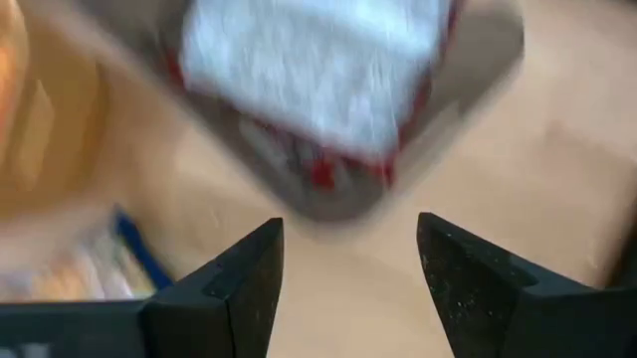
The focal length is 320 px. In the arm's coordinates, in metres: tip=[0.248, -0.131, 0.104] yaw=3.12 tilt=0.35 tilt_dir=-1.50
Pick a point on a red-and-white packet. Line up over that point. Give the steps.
Red-and-white packet: pixel (310, 60)
Where the gripper would land: (337, 204)
Gap right in the picture ≈ -0.018 m
Gap up in the picture ≈ 0.086 m
Picture right, in the arm's axes = (cos(yaw), sin(yaw)) = (cos(3.12), sin(3.12)) = (-1.000, 0.022)
Picture up, in the arm's axes = (-sin(yaw), cos(yaw)) = (-0.022, -1.000)
Move = gap right · picture right + gap up · picture up = -0.018 · (-1.000, 0.022) + 0.086 · (-0.022, -1.000) = (0.016, -0.086) m
Target = tip + move = (0.248, -0.131) + (0.016, -0.086) = (0.264, -0.217) m
Length of the move = √(0.016² + (-0.086)²) = 0.087 m
Lined up already (within 0.02 m)? 0.087 ≥ 0.02, so no
